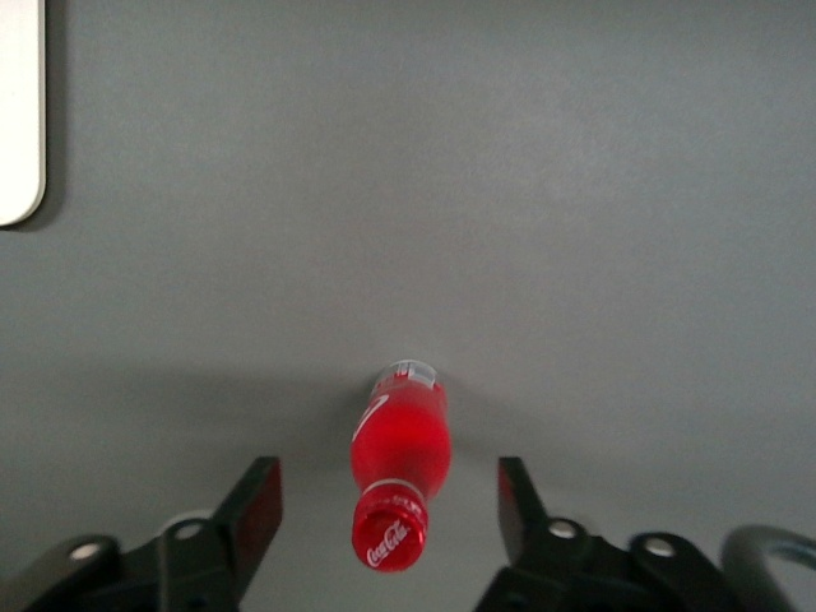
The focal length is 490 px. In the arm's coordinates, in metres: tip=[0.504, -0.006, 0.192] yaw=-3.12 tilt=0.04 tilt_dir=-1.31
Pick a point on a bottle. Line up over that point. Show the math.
Bottle: at (399, 440)
Going straight down, the gripper lands at: (400, 380)
Gap right in the picture ≈ 0.002 m
Gap up in the picture ≈ -0.013 m
Picture right, in the arm's axes = (cos(yaw), sin(yaw)) = (cos(-3.12), sin(-3.12)) = (-1.000, -0.022)
Picture up, in the arm's axes = (-sin(yaw), cos(yaw)) = (0.022, -1.000)
Move = gap right × picture right + gap up × picture up = 0.002 × (-1.000, -0.022) + (-0.013) × (0.022, -1.000) = (-0.002, 0.013) m
New position = tip + move = (0.504, -0.006) + (-0.002, 0.013) = (0.502, 0.007) m
Length of the move = √((-0.002)² + 0.013²) = 0.013 m
Lined up already (within 0.02 m)? 0.013 < 0.02, so yes
